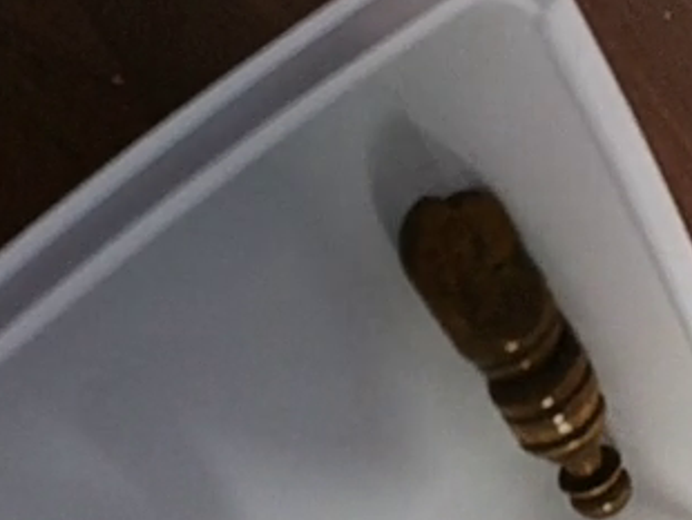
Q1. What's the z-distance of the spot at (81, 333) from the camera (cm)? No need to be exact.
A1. 9 cm.

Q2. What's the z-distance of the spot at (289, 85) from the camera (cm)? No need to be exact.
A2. 6 cm.

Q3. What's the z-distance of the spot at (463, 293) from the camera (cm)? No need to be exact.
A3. 10 cm.

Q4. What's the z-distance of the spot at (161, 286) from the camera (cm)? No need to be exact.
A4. 10 cm.

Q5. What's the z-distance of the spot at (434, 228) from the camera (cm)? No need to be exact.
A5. 11 cm.

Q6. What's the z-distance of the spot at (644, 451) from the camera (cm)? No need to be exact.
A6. 12 cm.

